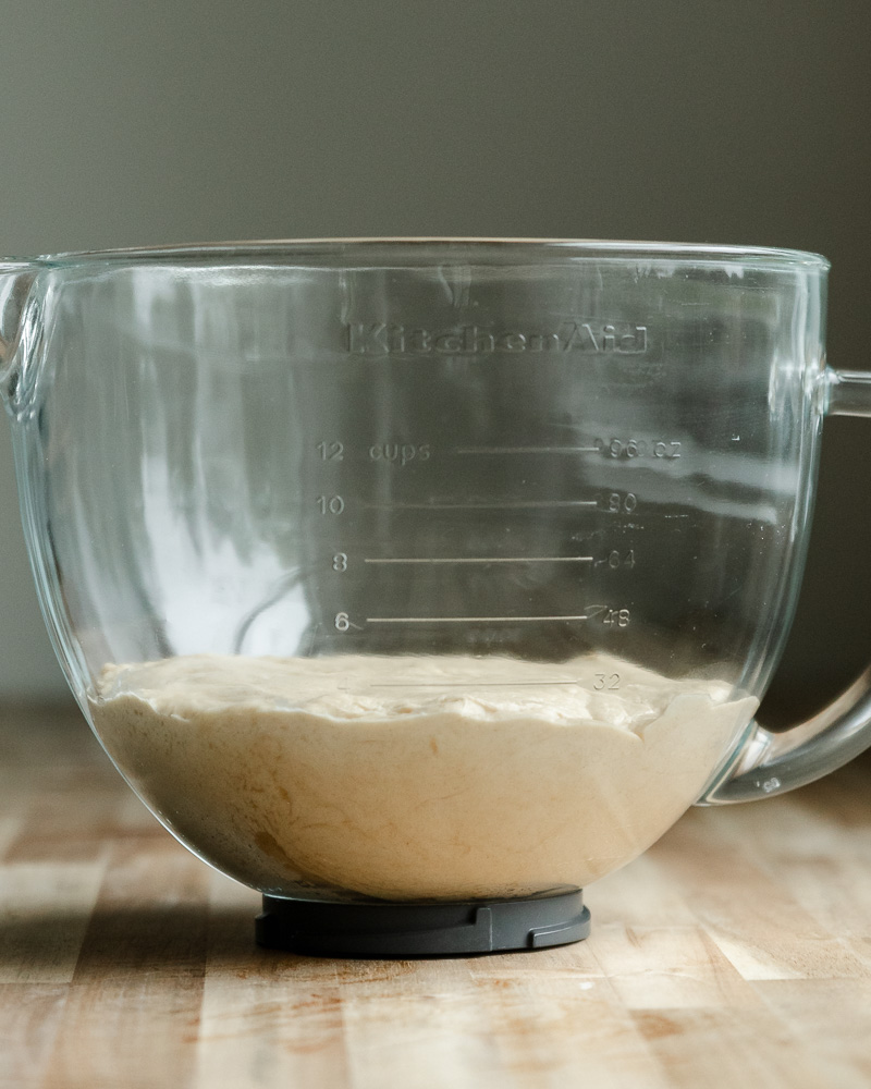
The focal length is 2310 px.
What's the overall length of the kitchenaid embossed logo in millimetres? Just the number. 82
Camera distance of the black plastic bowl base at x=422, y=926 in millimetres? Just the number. 676
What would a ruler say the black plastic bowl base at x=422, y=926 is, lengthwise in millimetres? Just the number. 98
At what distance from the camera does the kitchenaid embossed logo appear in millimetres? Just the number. 632
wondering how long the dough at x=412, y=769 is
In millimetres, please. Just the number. 168
